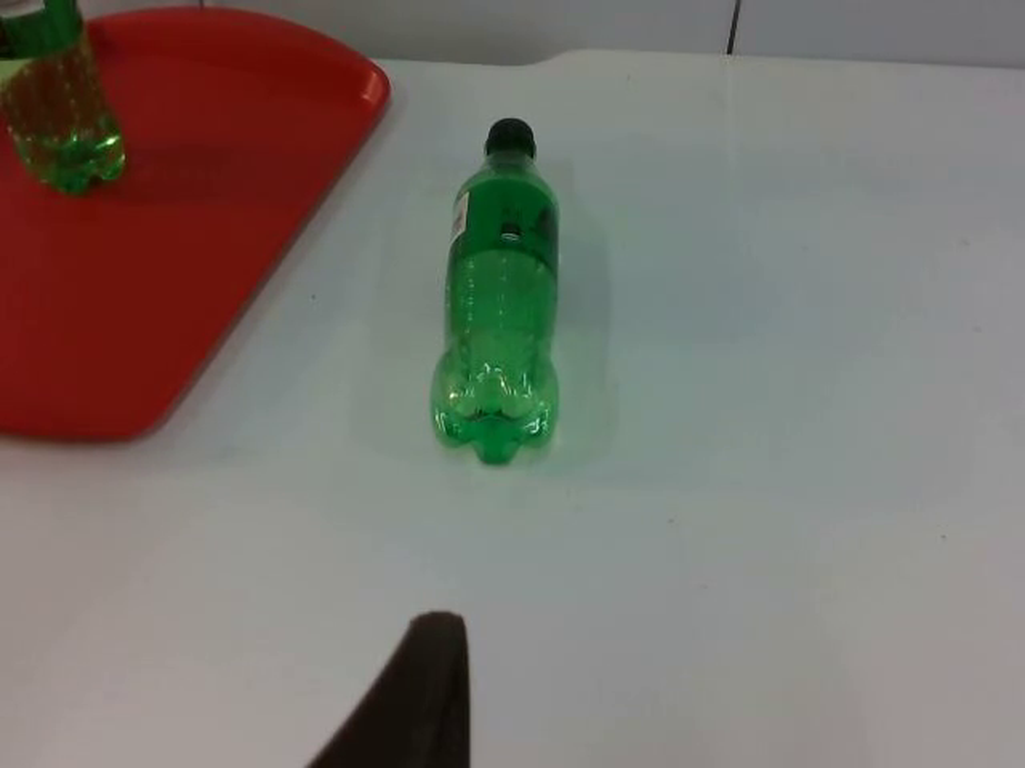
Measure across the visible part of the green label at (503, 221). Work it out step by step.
Actual size ≈ 5.6 cm
Edges: (455, 214), (556, 229)
Size in pixels = √((556 − 455)² + (229 − 214)²) = 102 px
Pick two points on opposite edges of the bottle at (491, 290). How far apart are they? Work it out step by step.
Actual size ≈ 5.7 cm
Edges: (445, 290), (555, 291)
Size in pixels = √((555 − 445)² + (291 − 290)²) = 110 px
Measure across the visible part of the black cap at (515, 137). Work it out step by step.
Actual size ≈ 2.7 cm
Edges: (489, 135), (534, 139)
Size in pixels = √((534 − 489)² + (139 − 135)²) = 45 px
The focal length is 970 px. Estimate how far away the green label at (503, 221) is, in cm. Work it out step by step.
Distance from the camera = focal length × actual size / size in pixels = 970 × 5.6 / 102 = 53.3 cm
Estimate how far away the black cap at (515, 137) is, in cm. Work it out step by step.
Distance from the camera = focal length × actual size / size in pixels = 970 × 2.7 / 45 = 58.2 cm
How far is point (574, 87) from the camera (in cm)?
69.9
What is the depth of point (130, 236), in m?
0.593
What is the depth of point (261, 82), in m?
0.699
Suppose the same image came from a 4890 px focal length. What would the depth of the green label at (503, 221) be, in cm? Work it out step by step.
Distance from the camera = focal length × actual size / size in pixels = 4890 × 5.6 / 102 = 268.5 cm
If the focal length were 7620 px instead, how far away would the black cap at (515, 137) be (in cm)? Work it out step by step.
Distance from the camera = focal length × actual size / size in pixels = 7620 × 2.7 / 45 = 457.2 cm
